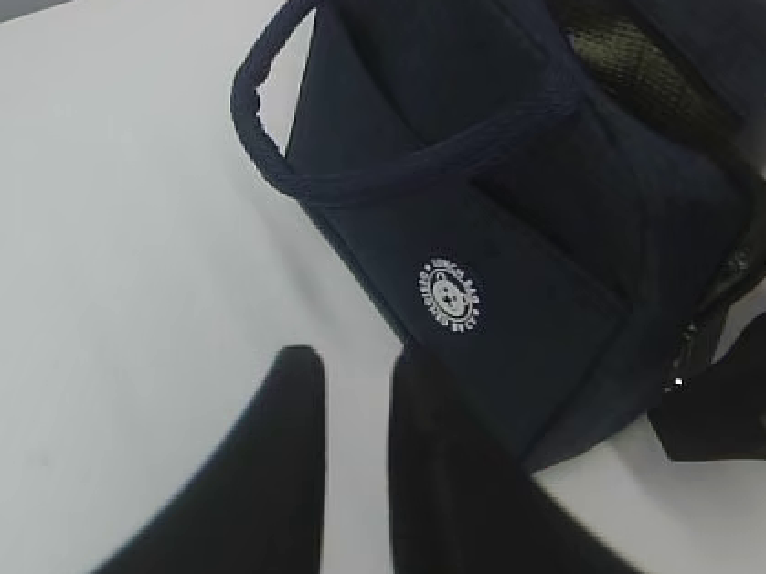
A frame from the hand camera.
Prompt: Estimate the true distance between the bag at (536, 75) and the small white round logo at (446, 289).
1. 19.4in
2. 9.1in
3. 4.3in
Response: 3

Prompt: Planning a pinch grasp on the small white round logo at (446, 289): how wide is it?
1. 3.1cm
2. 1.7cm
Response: 1

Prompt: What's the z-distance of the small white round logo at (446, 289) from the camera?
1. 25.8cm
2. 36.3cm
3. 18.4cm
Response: 2

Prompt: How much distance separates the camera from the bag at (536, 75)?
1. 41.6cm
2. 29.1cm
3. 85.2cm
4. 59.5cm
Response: 2

